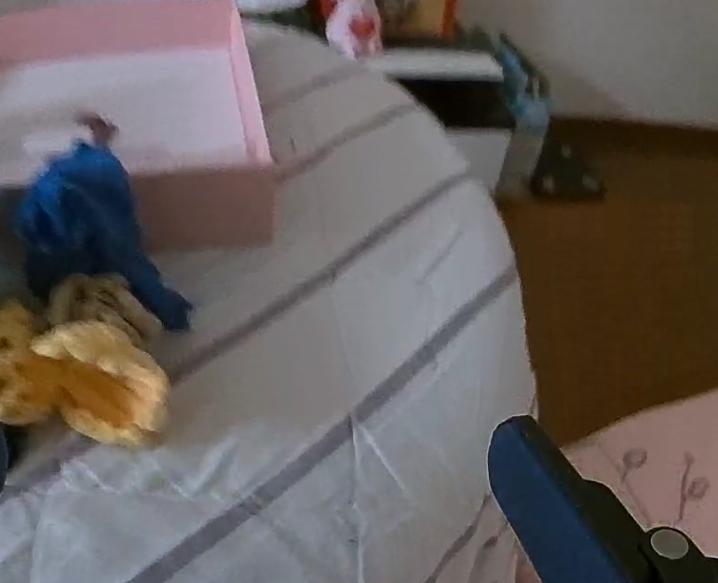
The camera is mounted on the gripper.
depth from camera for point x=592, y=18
Maybe 1.62 m.

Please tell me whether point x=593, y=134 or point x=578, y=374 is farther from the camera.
Point x=593, y=134 is further.

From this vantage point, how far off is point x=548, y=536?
Point x=548, y=536 sits about 0.09 m away.

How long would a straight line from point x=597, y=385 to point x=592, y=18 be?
That's roughly 1.17 m.

